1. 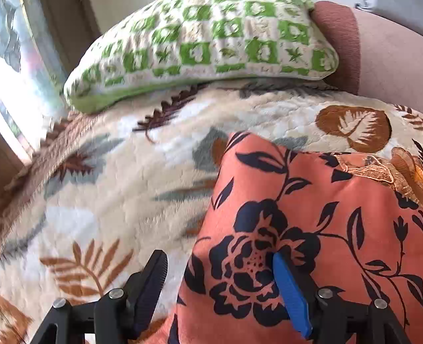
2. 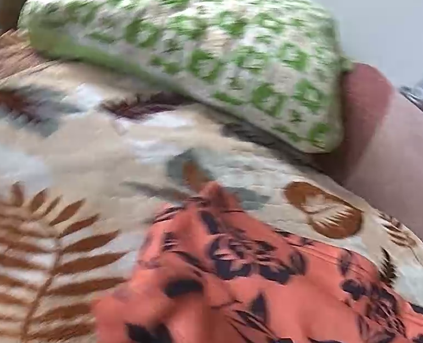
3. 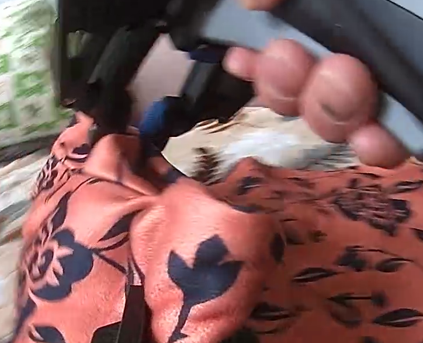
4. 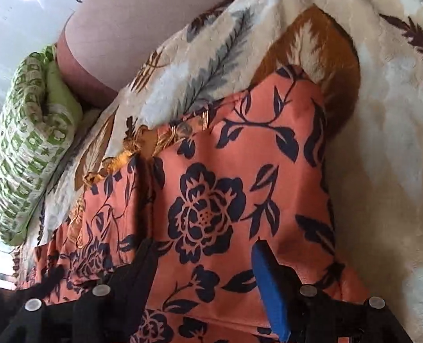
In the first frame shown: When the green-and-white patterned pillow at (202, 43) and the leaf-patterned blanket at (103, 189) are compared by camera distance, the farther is the green-and-white patterned pillow.
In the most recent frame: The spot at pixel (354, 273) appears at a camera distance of 0.102 meters.
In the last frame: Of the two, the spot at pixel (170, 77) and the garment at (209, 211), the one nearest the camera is the garment at (209, 211).
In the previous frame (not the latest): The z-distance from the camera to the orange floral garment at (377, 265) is 0.227 meters.
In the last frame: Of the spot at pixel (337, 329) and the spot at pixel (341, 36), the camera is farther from the spot at pixel (341, 36).
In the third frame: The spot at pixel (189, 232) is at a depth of 0.107 meters.
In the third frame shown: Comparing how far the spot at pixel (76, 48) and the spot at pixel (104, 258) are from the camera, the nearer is the spot at pixel (104, 258).
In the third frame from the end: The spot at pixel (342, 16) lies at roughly 0.752 meters from the camera.
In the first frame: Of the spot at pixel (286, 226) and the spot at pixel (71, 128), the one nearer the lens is the spot at pixel (286, 226).
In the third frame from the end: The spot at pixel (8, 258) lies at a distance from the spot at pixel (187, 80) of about 0.336 meters.
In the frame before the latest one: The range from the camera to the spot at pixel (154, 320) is 0.098 meters.
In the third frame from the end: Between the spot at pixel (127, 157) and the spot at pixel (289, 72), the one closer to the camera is the spot at pixel (127, 157).
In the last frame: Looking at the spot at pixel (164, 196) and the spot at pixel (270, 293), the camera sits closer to the spot at pixel (270, 293).
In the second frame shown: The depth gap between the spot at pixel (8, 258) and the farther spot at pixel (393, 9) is 0.512 meters.
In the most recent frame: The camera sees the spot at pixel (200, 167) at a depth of 0.192 meters.
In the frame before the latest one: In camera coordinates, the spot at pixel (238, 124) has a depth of 0.530 meters.
